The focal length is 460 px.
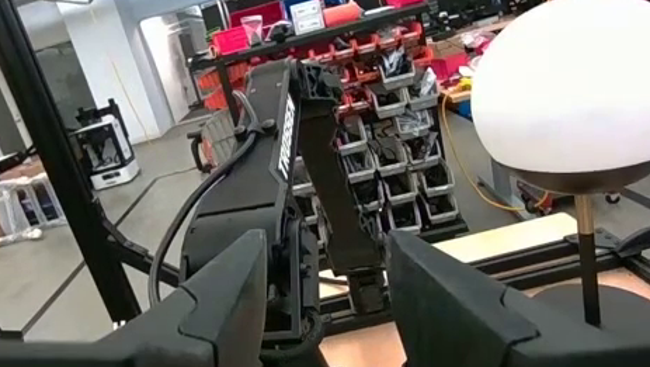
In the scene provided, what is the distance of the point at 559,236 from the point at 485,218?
1896 mm

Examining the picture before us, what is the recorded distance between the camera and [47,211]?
4.169m

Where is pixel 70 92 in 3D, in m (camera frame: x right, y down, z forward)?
(-3.090, -1.107, 5.195)

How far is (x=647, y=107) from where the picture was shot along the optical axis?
0.408m

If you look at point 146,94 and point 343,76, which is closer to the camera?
point 343,76

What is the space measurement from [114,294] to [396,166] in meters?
1.779

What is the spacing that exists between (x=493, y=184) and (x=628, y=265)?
232.1 cm

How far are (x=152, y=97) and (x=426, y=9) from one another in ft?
13.837

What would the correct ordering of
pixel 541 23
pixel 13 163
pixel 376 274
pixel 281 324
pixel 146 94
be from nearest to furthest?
pixel 281 324 < pixel 541 23 < pixel 376 274 < pixel 13 163 < pixel 146 94

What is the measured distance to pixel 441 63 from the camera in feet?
8.224

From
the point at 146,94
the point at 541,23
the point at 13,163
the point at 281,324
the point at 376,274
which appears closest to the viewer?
the point at 281,324

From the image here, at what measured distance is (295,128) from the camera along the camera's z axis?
373mm

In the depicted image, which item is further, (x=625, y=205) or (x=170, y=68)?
(x=170, y=68)

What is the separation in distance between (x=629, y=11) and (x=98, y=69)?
5.777 metres

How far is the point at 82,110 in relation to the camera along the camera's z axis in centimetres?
510.5

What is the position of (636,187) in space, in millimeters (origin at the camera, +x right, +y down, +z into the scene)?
(1678, 20, 2620)

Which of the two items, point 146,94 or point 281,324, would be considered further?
point 146,94

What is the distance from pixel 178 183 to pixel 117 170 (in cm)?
103.5

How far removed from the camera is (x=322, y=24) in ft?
6.927

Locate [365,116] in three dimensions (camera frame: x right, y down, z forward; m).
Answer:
(0.192, -0.332, 2.252)

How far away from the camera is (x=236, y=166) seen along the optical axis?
0.313m

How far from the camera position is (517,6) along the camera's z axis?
176.14 inches

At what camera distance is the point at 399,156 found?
2.272m
